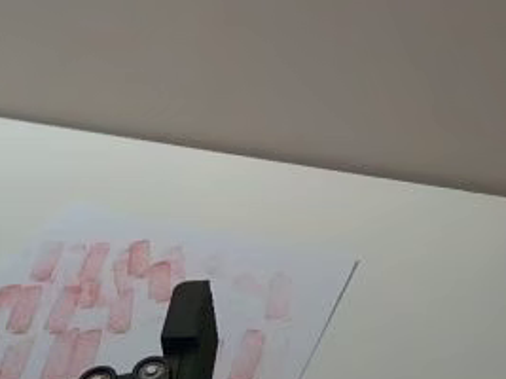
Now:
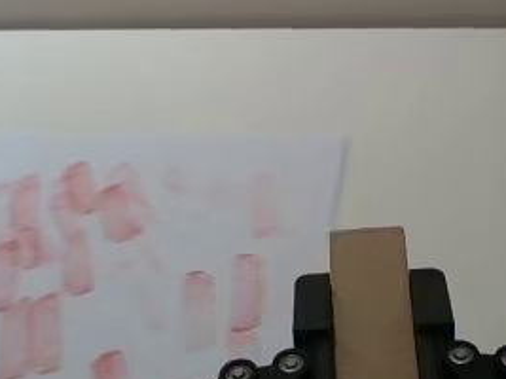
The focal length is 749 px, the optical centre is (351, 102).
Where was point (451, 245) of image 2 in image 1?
[421, 353]
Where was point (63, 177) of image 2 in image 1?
[128, 248]
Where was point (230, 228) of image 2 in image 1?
[247, 307]
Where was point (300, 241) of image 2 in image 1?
[300, 327]
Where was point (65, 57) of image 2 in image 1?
[153, 163]
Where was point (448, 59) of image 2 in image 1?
[458, 214]
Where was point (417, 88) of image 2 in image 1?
[427, 231]
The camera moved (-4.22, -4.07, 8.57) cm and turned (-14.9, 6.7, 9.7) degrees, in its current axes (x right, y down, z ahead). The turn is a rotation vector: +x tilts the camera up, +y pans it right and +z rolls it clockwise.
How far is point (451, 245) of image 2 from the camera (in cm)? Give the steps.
In image 1: (421, 353)
Lens distortion: small
With the camera's turn undone = (421, 353) rotated by (14.9, -6.7, -9.7) degrees = (355, 142)
Shift in y = 142 − 245 = -103 px
Pixels from centre = 142 − 102 = 40 px
Depth = (focal length × move down − pixels from centre × move ahead) / shift = (749 × (-4.07) − 40 × 8.57) / (-103) = (-3048.43 − 342.8) / (-103) = -3391.23 / (-103) = 32.9 cm
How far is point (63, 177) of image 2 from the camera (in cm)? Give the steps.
In image 1: (128, 248)
Lens distortion: small
With the camera's turn undone = (128, 248) rotated by (14.9, -6.7, -9.7) degrees = (47, 98)
Shift in y = 98 − 177 = -79 px
Pixels from centre = 98 − 102 = -4 px
Depth = (focal length × move down − pixels from centre × move ahead) / shift = (749 × (-4.07) − (-4) × 8.57) / (-79) = (-3048.43 − (-34.28)) / (-79) = -3014.15 / (-79) = 38.2 cm
